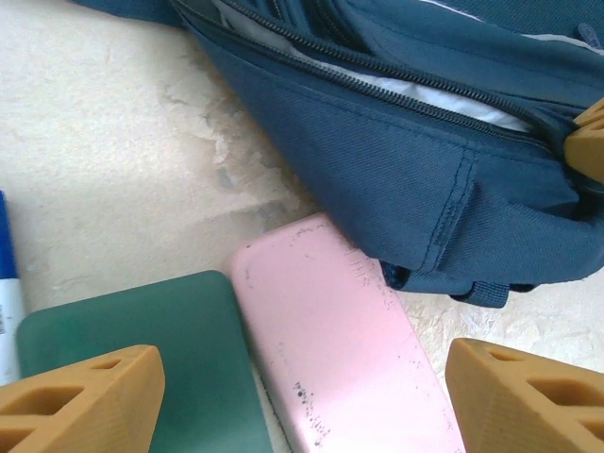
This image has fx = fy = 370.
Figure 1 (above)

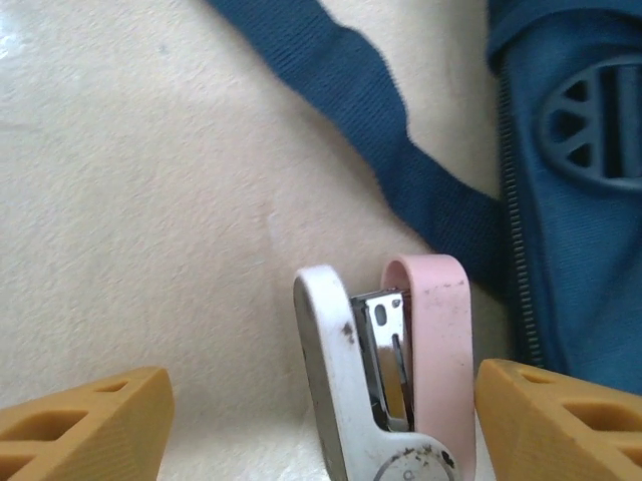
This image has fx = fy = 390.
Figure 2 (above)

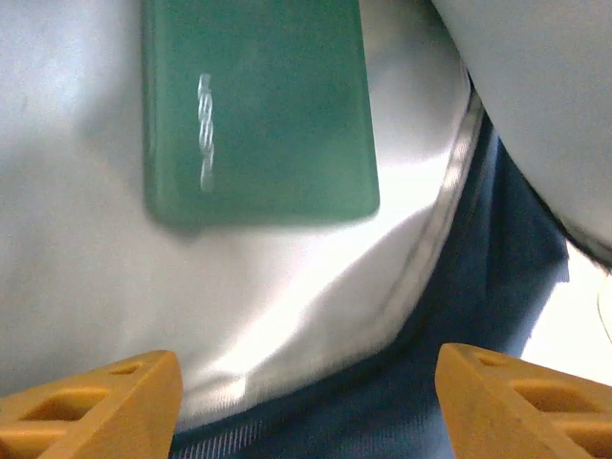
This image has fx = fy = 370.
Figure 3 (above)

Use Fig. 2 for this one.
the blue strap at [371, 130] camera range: 11 cm
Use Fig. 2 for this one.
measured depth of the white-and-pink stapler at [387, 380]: 9 cm
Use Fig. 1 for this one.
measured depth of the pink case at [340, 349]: 15 cm
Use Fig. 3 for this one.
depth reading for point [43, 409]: 7 cm
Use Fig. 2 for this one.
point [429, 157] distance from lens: 12 cm
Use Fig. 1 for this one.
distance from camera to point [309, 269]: 15 cm
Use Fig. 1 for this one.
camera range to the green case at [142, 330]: 12 cm
